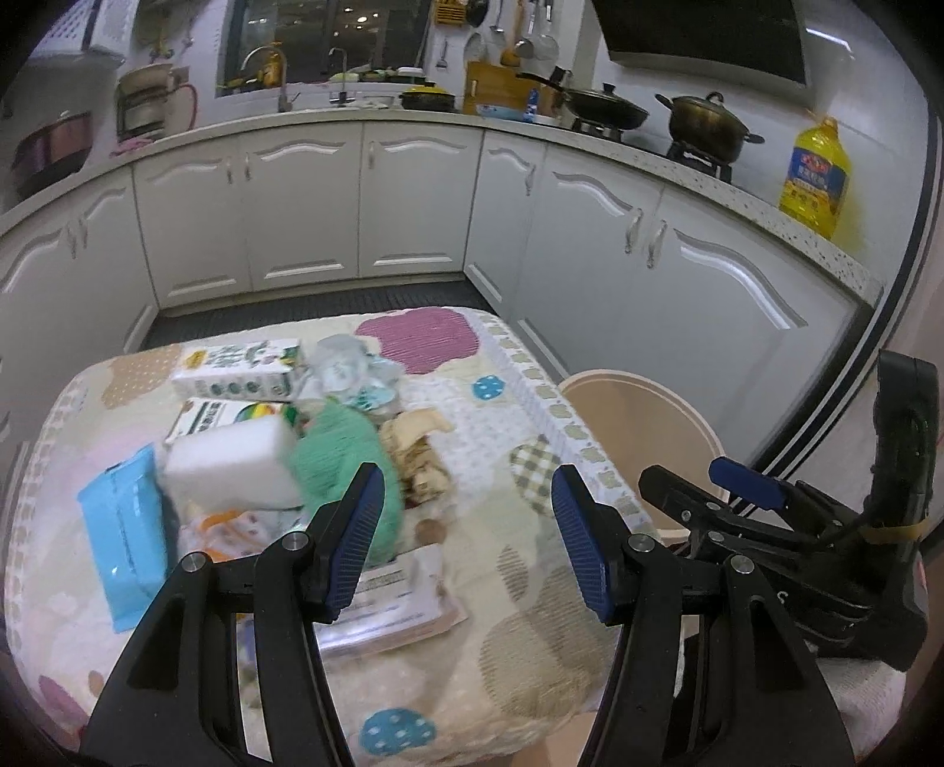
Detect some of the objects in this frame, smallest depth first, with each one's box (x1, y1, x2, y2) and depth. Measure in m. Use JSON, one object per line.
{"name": "green cloth", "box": [289, 399, 404, 566], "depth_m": 0.163}
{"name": "white sponge block", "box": [162, 415, 303, 513], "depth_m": 0.163}
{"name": "white plastic package", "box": [314, 544, 467, 657], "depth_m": 0.166}
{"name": "white green carton", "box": [171, 339, 303, 402], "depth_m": 0.256}
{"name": "crumpled clear plastic bag", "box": [297, 334, 405, 419], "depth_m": 0.258}
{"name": "beige trash bin", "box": [560, 370, 728, 544], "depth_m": 0.518}
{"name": "metal cooking pot", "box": [655, 91, 765, 164], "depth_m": 0.576}
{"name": "metal cooking pot", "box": [563, 84, 649, 130], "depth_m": 0.868}

